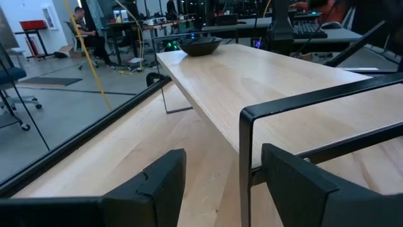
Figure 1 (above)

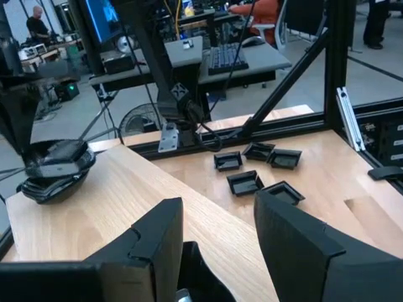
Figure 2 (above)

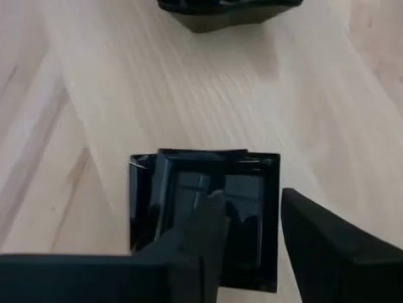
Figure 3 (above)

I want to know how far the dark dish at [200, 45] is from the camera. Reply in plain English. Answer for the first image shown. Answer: Around 0.38 m.
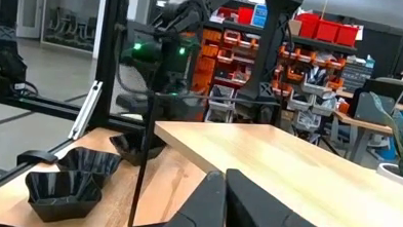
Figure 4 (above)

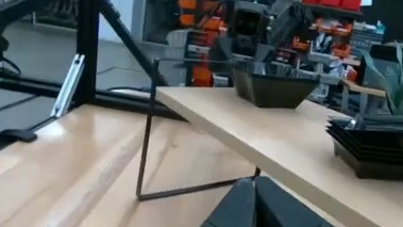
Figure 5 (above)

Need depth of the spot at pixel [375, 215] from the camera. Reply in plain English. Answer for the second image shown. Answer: Maybe 0.43 m.
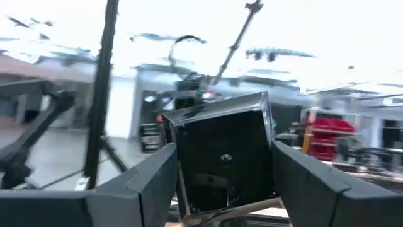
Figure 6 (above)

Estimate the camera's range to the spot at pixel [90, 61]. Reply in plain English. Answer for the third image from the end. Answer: 4.63 m or so.
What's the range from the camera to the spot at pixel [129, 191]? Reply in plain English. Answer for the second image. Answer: 0.35 m.
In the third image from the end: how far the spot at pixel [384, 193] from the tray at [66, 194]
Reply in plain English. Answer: It comes to 0.38 m.
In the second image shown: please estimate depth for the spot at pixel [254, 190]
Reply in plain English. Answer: 0.52 m.
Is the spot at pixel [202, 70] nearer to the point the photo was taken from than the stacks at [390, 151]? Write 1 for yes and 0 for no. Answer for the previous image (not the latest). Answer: 0
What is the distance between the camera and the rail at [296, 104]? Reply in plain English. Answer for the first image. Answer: It's 0.11 m away.
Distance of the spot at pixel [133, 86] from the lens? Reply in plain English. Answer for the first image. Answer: It's about 3.32 m away.
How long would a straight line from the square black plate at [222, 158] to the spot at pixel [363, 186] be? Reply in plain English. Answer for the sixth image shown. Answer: ~0.06 m
